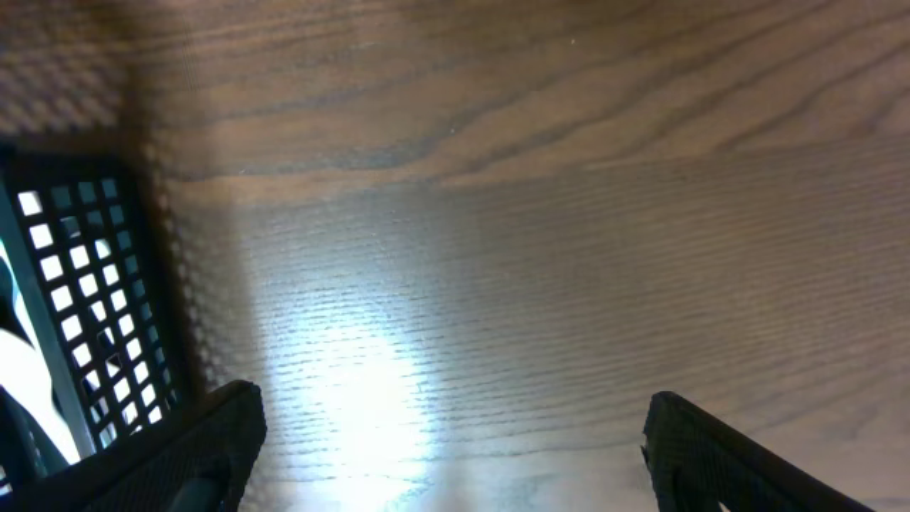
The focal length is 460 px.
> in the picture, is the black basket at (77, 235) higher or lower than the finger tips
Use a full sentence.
The black basket at (77, 235) is higher in the picture.
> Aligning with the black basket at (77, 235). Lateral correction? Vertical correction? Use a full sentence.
The horizontal and vertical correction to target the black basket is 0.151 m left and 0.001 m up.
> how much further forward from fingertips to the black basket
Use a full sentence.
The forward distance from the fingertips along the approach axis to the black basket is 0.098 m.
